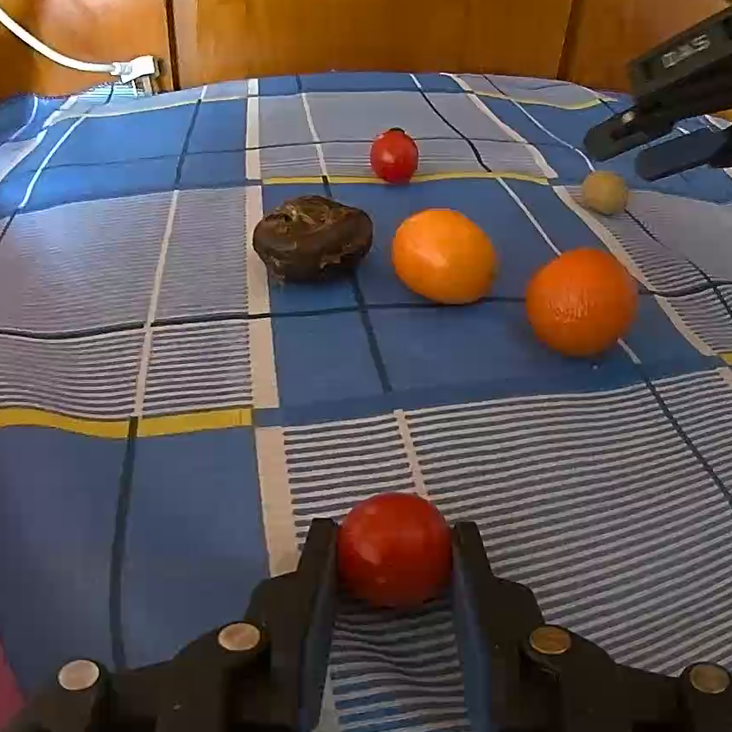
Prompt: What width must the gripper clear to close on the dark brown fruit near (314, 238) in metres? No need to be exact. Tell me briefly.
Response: The dark brown fruit near (314, 238): about 0.05 m.

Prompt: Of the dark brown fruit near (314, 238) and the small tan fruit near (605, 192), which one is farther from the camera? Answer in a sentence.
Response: The small tan fruit is farther.

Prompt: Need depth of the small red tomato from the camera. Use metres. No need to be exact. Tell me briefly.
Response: Maybe 0.25 m.

